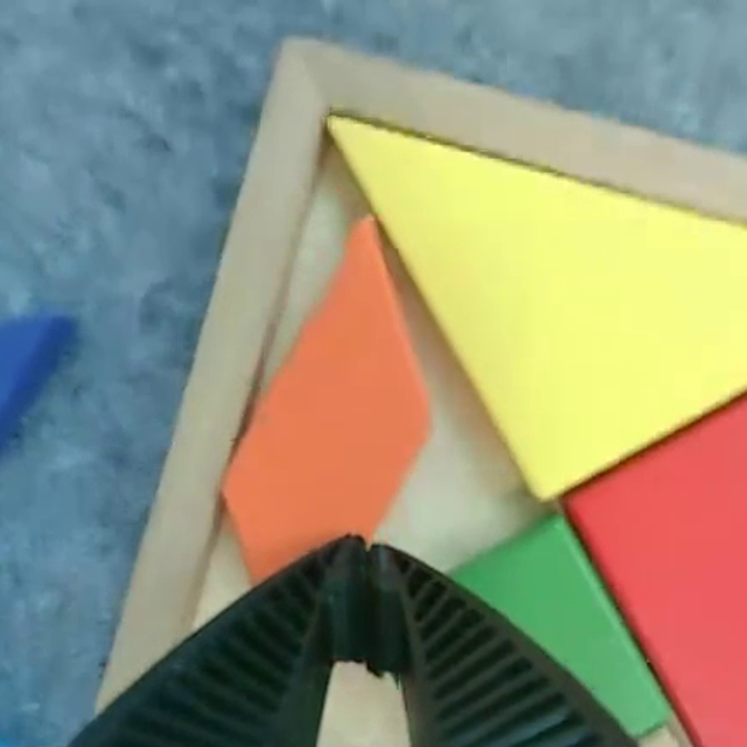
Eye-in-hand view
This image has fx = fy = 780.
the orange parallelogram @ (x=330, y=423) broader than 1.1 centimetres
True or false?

True.

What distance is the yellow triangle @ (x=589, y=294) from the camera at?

About 12.2 centimetres.

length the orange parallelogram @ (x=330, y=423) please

About 5.0 centimetres.

